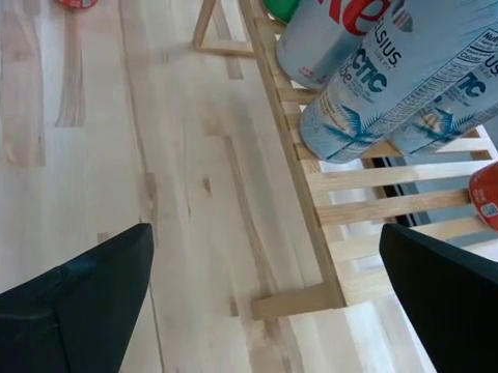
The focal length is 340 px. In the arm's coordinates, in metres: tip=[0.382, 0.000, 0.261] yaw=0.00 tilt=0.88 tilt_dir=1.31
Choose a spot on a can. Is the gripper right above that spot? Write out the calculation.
Can: pixel (330, 25)
Spot straight below the gripper: (175, 321)
Offset right in the picture ≈ 0.062 m
Offset up in the picture ≈ 0.170 m
Picture right, in the arm's axes = (cos(yaw), sin(yaw)) = (cos(0.00), sin(0.00)) = (1.000, 0.000)
Picture up, in the arm's axes = (-sin(yaw), cos(yaw)) = (0.000, 1.000)
Move = offset right · picture right + offset up · picture up = 0.062 · (1.000, 0.000) + 0.170 · (0.000, 1.000) = (0.062, 0.170) m
Goal = tip + move = (0.382, 0.000) + (0.062, 0.170) = (0.444, 0.170) m
Length of the move = √(0.062² + 0.170²) = 0.181 m
Lined up (within 0.02 m)? 0.181 ≥ 0.02, so no
